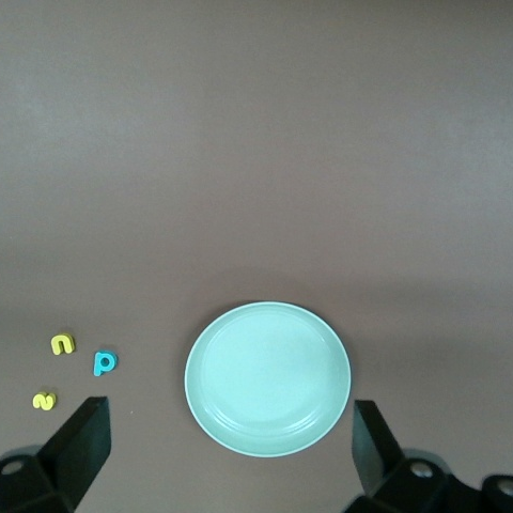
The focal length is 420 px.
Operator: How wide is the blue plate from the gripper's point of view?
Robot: Around 20 centimetres, I'd say.
